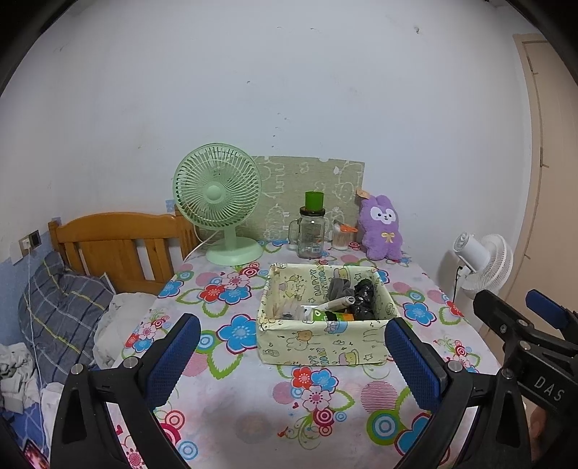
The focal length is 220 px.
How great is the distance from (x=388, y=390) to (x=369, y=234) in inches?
19.11

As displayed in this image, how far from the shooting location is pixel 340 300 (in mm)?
332

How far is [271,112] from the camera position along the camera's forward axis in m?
0.598

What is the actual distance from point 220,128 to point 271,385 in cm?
70.5

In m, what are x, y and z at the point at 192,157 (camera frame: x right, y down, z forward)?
(-0.226, -0.217, 0.438)

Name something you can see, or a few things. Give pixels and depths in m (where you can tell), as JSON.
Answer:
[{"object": "pale yellow cartoon-print fabric box", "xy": [318, 346], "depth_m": 0.287}, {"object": "green-and-orange packet", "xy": [334, 316]}, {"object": "flower-printed cloth", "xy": [231, 390], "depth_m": 0.266}]

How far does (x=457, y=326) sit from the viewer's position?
1.192 ft

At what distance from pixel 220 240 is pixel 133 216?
37.4 cm

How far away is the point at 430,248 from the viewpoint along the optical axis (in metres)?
0.816

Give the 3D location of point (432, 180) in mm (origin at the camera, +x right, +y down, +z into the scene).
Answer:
(543, -277, 697)

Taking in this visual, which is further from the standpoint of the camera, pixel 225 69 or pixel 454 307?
pixel 225 69

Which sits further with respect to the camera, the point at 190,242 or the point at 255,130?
the point at 190,242

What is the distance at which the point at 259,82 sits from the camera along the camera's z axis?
54.7cm

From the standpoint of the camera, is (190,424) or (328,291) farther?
(328,291)

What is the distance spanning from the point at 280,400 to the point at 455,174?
0.962 metres

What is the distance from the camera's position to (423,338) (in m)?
0.349

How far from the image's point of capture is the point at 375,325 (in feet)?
0.878

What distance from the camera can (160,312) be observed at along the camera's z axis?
0.399m
